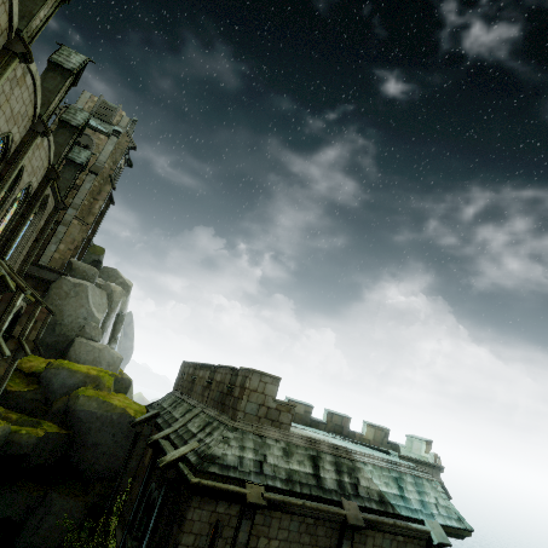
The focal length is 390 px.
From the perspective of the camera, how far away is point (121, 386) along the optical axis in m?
27.7

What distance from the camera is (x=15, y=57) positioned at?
14.3m

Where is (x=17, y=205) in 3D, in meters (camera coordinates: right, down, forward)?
(-15.40, -4.29, 23.64)

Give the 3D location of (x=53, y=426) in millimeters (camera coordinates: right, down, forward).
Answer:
(-12232, 8331, 23007)

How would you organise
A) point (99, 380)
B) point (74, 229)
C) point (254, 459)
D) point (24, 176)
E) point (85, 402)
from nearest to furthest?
1. point (254, 459)
2. point (24, 176)
3. point (85, 402)
4. point (99, 380)
5. point (74, 229)

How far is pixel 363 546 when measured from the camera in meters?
14.3

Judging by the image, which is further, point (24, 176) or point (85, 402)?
point (85, 402)

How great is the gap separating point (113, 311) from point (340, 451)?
2783 cm

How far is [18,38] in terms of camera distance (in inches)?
561

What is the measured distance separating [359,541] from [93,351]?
24.1 metres

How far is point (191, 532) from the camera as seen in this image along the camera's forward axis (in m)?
12.4

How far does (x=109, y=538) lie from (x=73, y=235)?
23.3 meters

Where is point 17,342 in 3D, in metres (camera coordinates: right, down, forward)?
(-14.51, 3.75, 23.04)

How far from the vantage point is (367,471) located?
15961 millimetres

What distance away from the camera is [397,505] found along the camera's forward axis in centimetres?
1547

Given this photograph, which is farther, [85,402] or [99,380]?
[99,380]

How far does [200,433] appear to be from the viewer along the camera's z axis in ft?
51.9

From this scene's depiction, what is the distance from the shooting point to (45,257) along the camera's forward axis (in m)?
32.2

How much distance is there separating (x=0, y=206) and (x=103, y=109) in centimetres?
2049

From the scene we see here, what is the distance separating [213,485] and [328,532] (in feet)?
14.8

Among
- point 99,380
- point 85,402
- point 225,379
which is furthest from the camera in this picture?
point 99,380

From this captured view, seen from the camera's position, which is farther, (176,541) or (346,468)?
(346,468)

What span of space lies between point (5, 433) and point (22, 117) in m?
14.7
